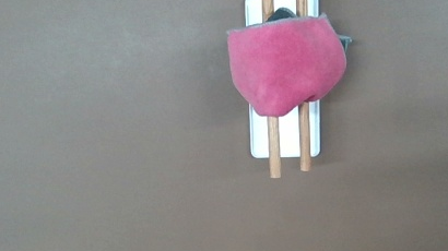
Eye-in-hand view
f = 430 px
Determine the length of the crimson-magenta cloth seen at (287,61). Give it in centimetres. ~15.0 cm
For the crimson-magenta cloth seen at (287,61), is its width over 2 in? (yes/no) yes
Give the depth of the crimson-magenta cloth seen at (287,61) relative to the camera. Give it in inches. ~19.5 in
